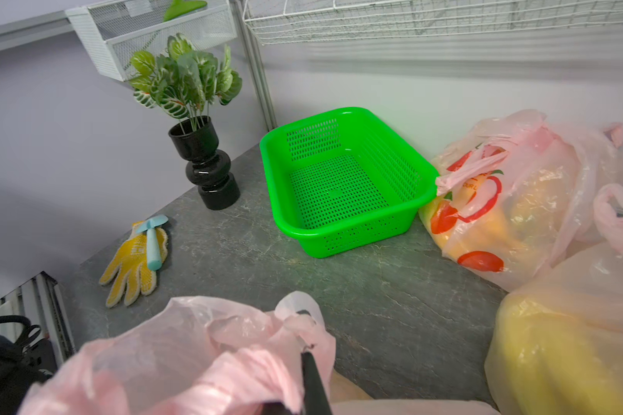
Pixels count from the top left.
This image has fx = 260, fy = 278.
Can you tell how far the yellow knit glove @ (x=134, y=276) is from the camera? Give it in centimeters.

51.2

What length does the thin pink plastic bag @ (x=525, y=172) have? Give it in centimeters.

22.5

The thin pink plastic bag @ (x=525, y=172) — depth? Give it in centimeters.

31.9

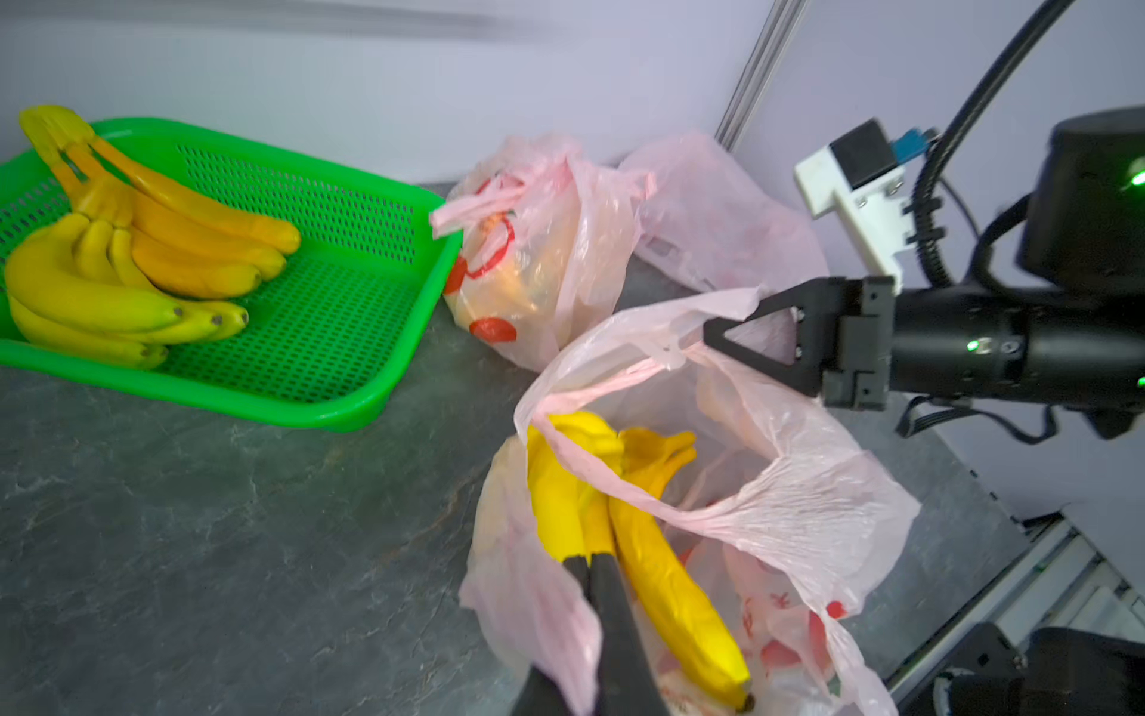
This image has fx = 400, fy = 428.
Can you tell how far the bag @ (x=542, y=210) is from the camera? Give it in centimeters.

40.4

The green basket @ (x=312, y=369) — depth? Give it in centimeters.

39.6

